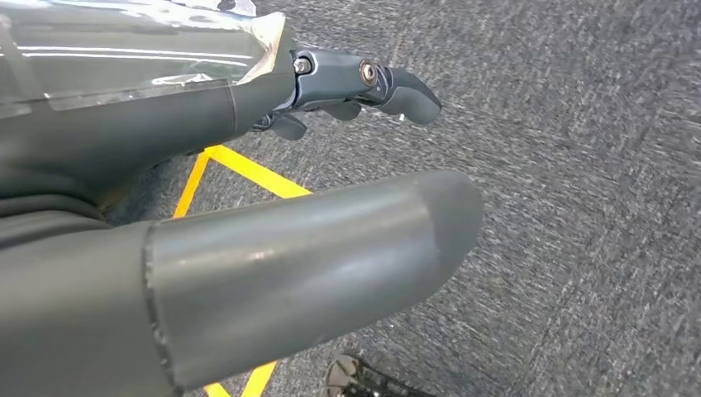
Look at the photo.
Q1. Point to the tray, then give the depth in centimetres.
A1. Can't see any tray.

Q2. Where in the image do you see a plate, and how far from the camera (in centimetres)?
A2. Plate not found.

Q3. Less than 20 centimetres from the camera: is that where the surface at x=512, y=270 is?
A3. No.

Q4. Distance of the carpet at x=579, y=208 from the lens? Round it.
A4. 43 centimetres.

